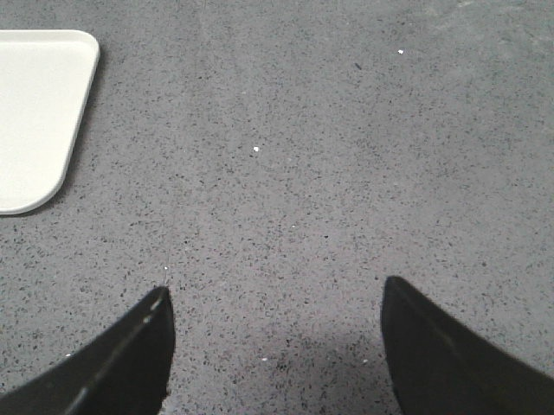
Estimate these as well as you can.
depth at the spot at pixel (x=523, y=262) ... 32.2 centimeters
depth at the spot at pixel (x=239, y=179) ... 35.9 centimeters
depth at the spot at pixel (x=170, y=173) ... 36.1 centimeters
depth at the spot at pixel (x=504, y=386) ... 6.6 centimeters
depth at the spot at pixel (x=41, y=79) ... 41.9 centimeters
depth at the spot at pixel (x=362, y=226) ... 33.6 centimeters
